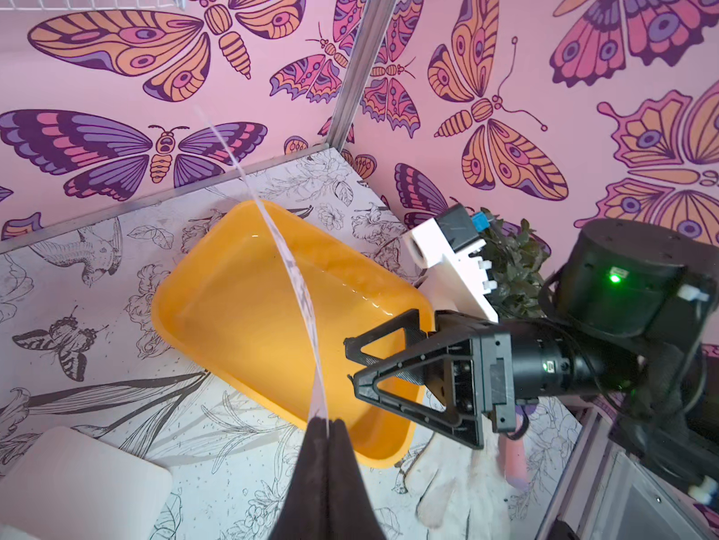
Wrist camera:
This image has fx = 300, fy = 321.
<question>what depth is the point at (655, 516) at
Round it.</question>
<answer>Roughly 0.53 m</answer>
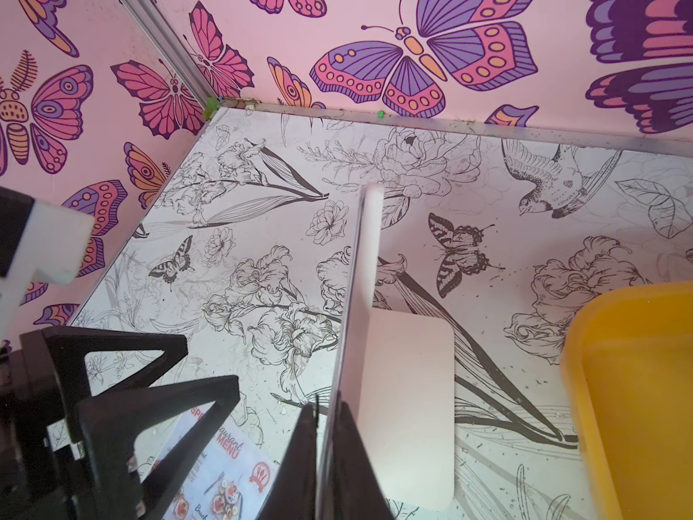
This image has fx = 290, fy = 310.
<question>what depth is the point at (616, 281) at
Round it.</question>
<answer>Roughly 0.29 m</answer>
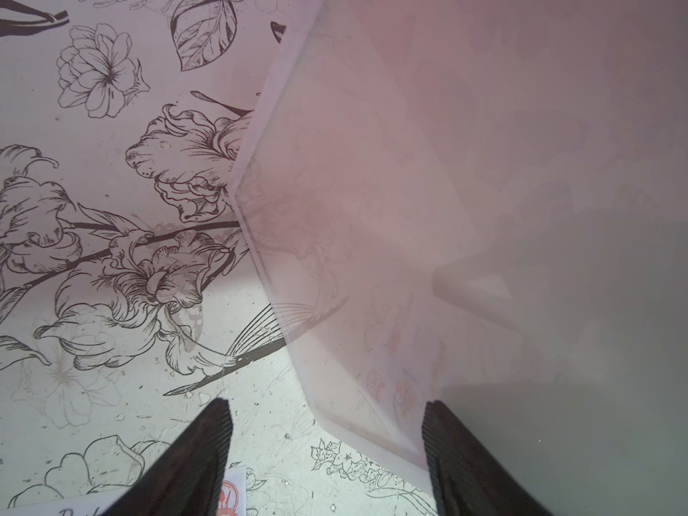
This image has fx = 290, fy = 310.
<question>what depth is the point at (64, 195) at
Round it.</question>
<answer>Roughly 0.17 m</answer>
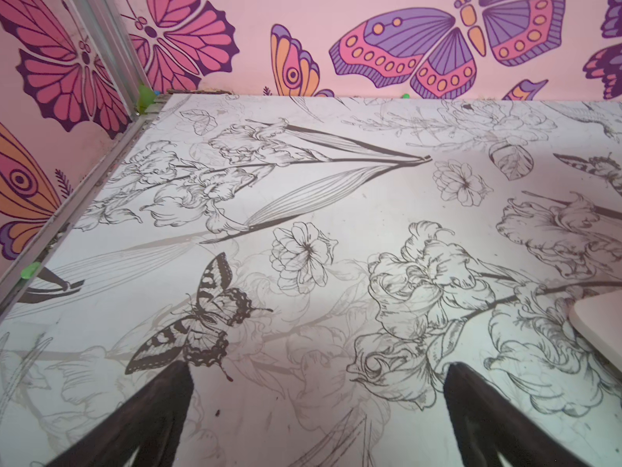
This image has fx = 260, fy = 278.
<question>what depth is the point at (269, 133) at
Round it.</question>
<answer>Roughly 0.32 m</answer>
